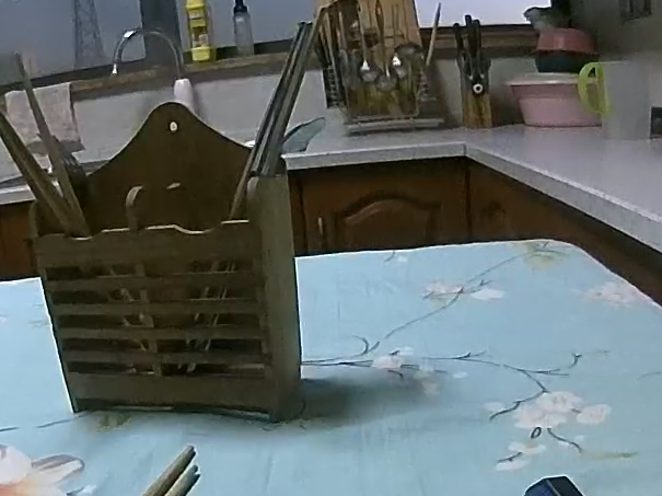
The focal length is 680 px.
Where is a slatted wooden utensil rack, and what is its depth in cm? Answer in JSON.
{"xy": [173, 309], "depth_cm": 38.9}
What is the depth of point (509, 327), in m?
0.466
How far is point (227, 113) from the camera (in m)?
1.922
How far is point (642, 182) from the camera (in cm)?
69.0
